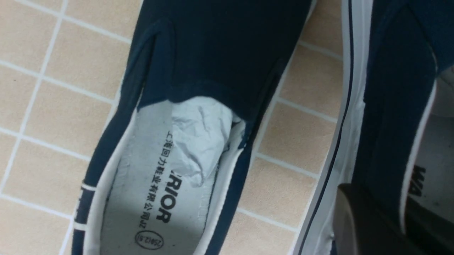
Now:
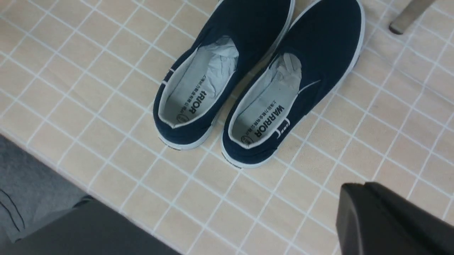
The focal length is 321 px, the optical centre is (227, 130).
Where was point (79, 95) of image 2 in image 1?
out of view
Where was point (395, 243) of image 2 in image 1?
on the gripper
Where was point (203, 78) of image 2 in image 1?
[168, 142]
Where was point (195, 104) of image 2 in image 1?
[165, 201]
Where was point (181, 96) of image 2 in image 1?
[133, 191]
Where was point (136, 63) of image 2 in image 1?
[21, 125]
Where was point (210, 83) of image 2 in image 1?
[186, 152]
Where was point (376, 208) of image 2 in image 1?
on the gripper
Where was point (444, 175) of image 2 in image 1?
out of view
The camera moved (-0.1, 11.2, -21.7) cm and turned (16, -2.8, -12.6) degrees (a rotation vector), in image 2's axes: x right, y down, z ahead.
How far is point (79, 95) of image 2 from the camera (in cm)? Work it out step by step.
Same point in image 1: out of view, so can't triangulate
Depth ≈ 40.8 cm
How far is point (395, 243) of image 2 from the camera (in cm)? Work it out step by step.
Same point in image 1: it moves with the camera, so can't triangulate
Depth ≈ 7.3 cm
